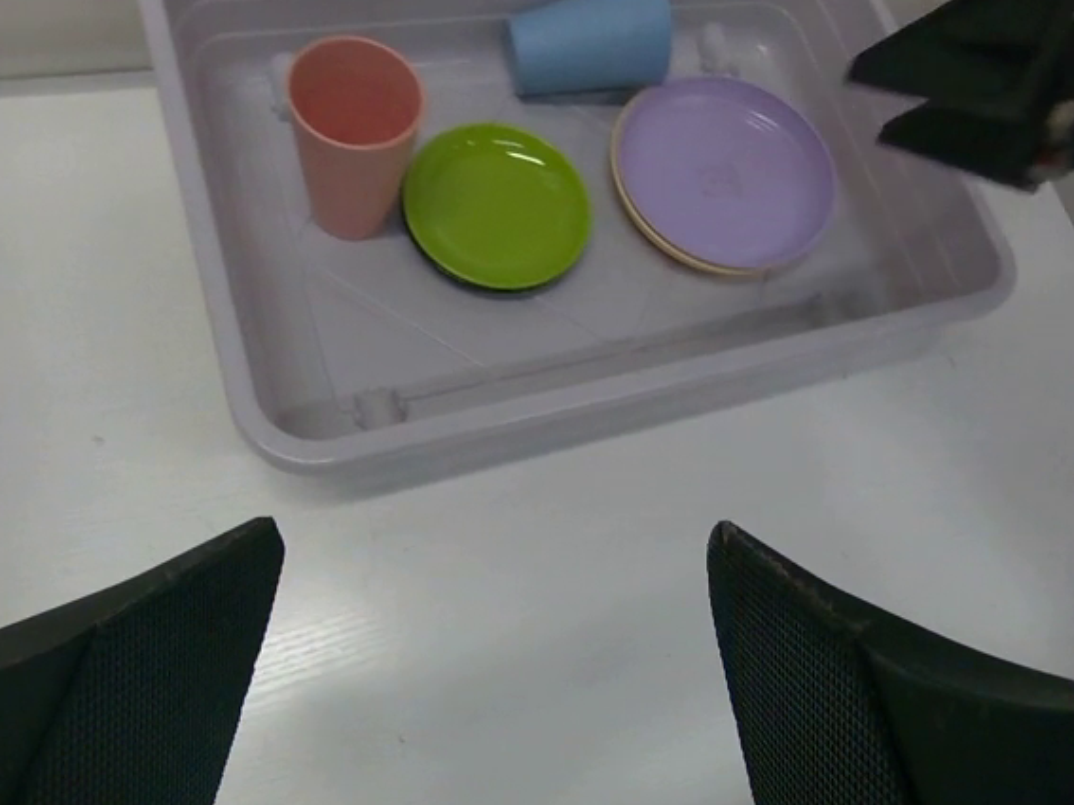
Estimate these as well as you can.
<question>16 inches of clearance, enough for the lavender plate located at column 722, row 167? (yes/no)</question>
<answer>Yes</answer>
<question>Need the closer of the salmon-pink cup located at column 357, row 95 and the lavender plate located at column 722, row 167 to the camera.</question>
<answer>It's the salmon-pink cup.</answer>
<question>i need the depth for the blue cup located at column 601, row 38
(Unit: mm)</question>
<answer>The blue cup located at column 601, row 38 sits about 606 millimetres away.</answer>
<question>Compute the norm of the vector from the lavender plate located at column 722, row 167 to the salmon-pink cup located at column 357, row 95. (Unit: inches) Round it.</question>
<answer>14 inches</answer>
